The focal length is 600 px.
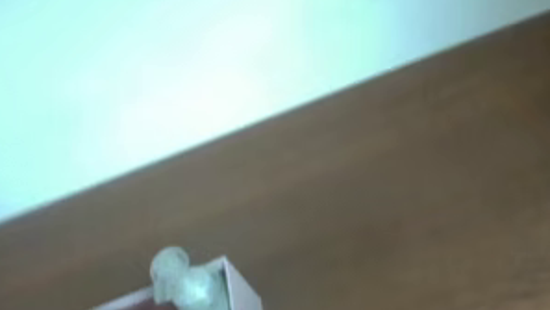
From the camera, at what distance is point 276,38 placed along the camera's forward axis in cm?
82.4

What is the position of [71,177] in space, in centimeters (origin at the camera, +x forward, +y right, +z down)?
(95.9, -29.4, 3.4)

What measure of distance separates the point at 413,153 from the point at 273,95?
0.239 meters

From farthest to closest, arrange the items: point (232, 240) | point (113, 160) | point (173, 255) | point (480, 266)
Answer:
point (113, 160) > point (232, 240) > point (480, 266) > point (173, 255)

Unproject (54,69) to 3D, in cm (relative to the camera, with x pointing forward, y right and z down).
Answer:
(83.2, -27.5, -10.9)

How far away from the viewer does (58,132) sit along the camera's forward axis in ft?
2.953

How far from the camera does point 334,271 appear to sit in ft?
2.251

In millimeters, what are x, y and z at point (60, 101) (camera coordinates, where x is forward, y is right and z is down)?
(866, -279, -71)

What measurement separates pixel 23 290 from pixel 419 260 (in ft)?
1.804

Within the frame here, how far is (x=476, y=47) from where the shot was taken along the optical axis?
2.739ft

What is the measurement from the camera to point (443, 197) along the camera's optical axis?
0.690 metres

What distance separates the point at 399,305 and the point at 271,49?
394mm

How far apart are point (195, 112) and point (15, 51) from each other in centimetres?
23.2

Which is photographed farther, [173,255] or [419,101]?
[419,101]

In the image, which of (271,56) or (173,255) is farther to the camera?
(271,56)

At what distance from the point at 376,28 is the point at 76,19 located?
1.244 ft

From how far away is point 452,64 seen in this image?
831mm

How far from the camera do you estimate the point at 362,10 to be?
80.6 centimetres

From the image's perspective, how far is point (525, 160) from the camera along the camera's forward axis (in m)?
0.675

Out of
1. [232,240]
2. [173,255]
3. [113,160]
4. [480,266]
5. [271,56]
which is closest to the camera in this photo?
[173,255]

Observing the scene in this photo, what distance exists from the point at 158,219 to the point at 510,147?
1.581 ft

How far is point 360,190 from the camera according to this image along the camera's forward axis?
2.460ft

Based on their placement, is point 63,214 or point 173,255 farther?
point 63,214
